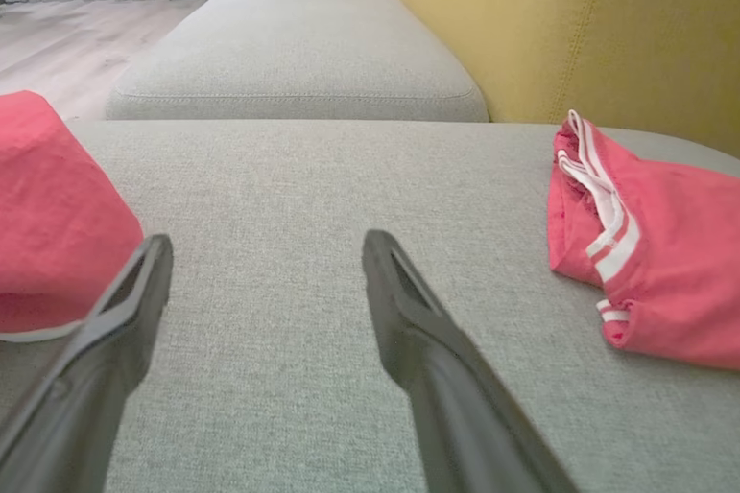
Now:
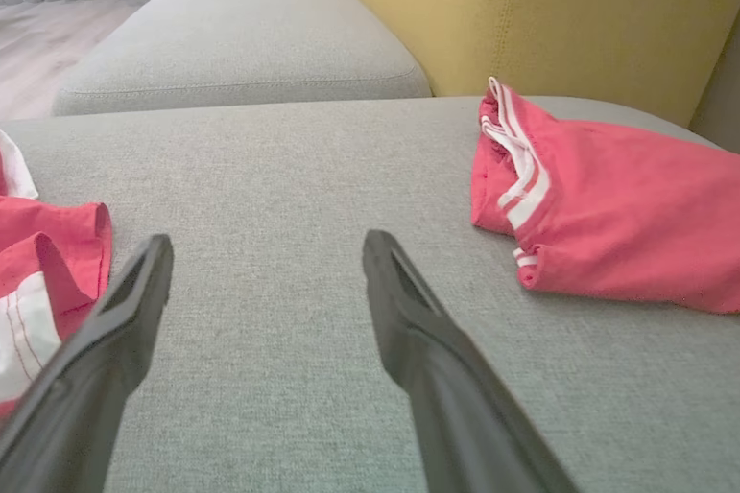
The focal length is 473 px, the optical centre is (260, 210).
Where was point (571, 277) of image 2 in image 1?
[666, 339]
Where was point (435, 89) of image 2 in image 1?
[493, 112]
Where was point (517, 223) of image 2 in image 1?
[607, 276]
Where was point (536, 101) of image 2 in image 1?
[614, 137]
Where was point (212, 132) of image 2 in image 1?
[270, 148]
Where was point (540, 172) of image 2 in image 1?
[629, 219]
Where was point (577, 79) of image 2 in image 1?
[648, 111]
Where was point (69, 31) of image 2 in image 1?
[118, 30]
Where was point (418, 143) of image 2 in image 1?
[487, 174]
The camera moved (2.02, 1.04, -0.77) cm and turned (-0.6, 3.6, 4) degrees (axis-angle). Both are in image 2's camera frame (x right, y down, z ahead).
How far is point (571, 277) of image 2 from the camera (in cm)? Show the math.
In image 1: (666, 339)
Lens distortion: too large to triangulate
Depth by eye ≈ 21.2 cm
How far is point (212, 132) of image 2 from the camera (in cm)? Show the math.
In image 1: (270, 148)
Lens distortion: small
Without the rotation = (270, 148) rotated by (0.6, -3.6, -4) degrees = (236, 143)
Shift in x = 236 - 212 = 24 px
Pixels from centre = 236 - 260 = -24 px
Depth = (focal length * move right - pixels from centre * move ahead) / shift = (473 * 2.02 - (-24) * (-0.77)) / 24 = (955.46 - 18.48) / 24 = 936.98 / 24 = 39.0 cm
